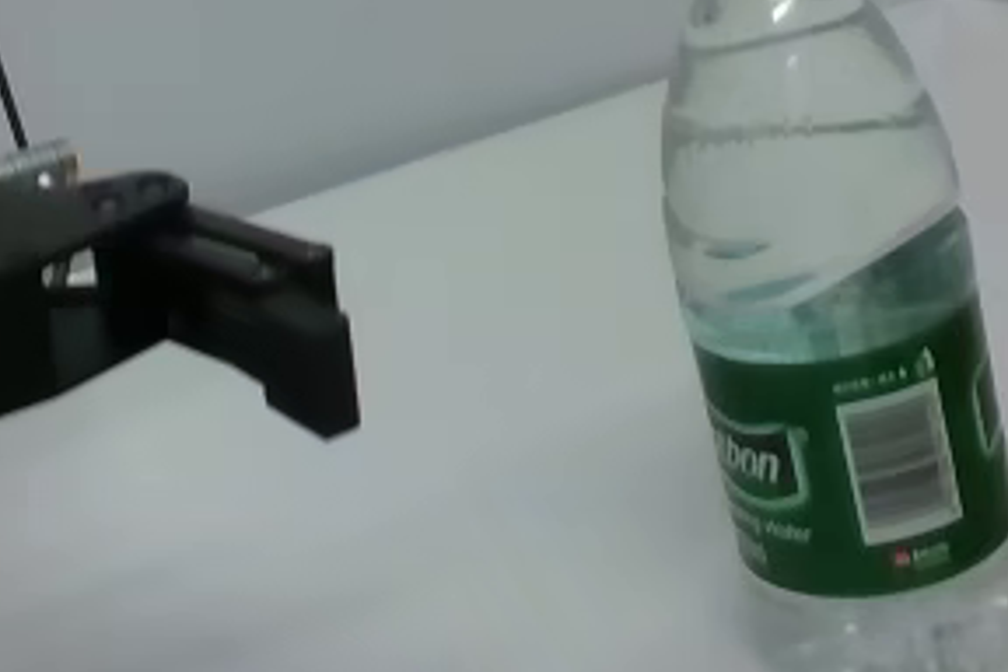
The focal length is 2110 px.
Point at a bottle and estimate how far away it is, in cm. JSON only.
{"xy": [817, 232], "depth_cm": 40.3}
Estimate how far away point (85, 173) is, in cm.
86.1
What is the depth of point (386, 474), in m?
0.61
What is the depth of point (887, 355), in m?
0.41
